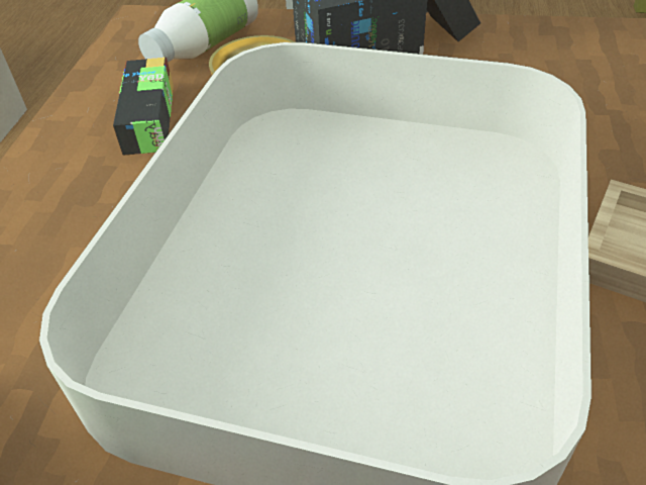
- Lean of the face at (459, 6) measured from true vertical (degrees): 0
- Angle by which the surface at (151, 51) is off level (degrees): 90
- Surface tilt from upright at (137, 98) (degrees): 90
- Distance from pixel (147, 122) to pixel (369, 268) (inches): 8
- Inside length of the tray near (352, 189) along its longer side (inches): 12
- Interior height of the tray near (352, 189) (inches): 2
